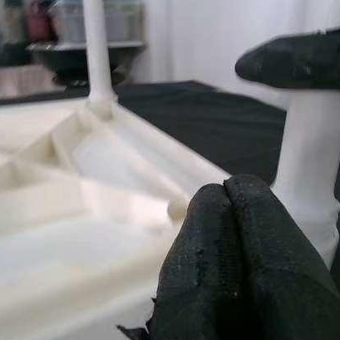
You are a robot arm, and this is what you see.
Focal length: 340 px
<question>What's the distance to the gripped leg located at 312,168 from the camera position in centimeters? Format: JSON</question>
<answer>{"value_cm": 18.4}</answer>
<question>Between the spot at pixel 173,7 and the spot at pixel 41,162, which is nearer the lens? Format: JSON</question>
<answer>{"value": "spot at pixel 41,162"}</answer>
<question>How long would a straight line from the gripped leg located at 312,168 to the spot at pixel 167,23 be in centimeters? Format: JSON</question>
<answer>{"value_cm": 87.7}</answer>
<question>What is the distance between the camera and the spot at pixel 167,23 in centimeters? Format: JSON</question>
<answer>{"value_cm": 95.0}</answer>
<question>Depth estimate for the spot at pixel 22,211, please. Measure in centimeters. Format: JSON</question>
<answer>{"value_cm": 28.5}</answer>
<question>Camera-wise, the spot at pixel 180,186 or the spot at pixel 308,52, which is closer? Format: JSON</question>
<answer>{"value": "spot at pixel 308,52"}</answer>
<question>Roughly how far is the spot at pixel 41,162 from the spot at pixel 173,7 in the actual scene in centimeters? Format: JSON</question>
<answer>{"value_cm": 71.2}</answer>
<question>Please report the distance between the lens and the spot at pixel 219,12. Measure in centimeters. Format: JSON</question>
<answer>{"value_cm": 78.0}</answer>
